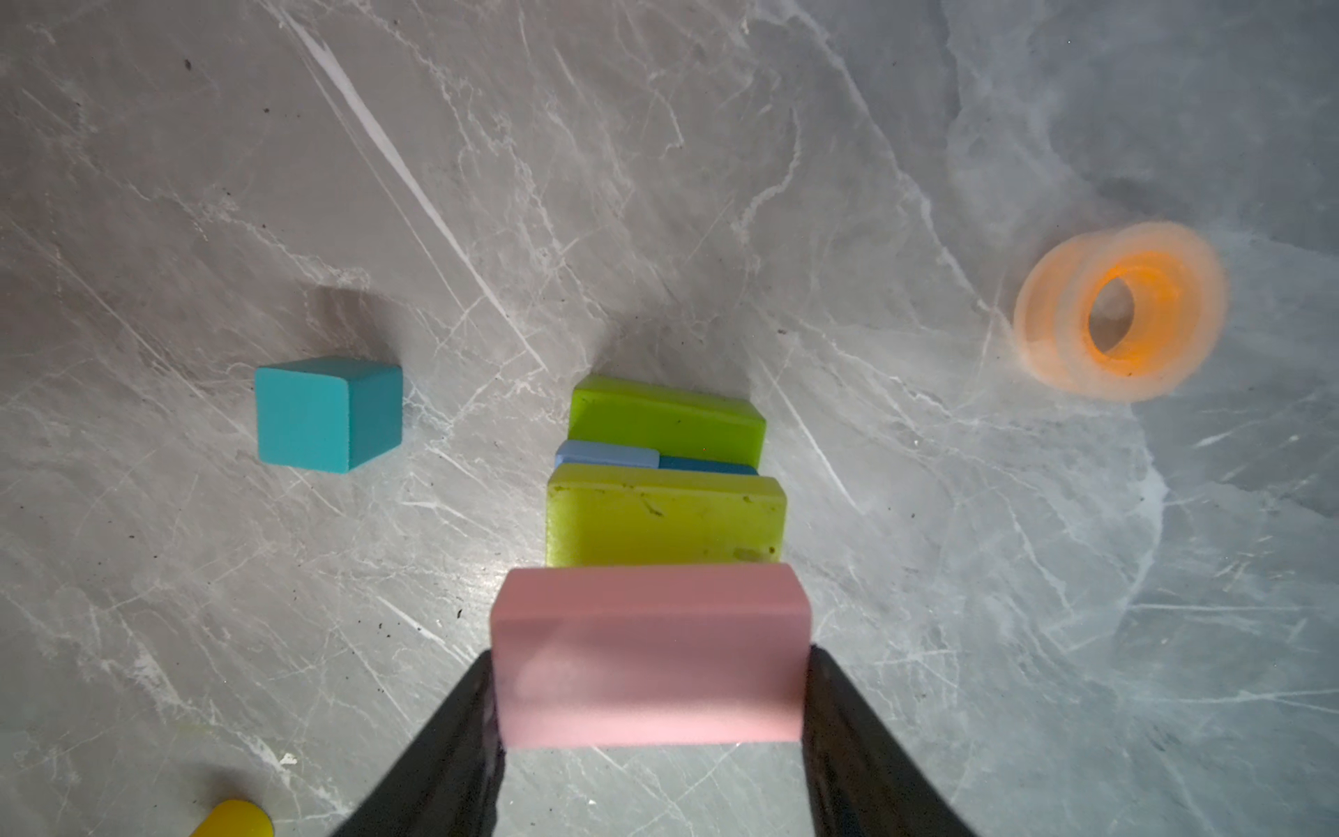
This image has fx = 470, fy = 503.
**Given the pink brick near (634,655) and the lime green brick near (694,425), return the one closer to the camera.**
the pink brick

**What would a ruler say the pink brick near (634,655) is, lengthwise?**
around 5.9 centimetres

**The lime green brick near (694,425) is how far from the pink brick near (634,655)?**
around 7.0 centimetres

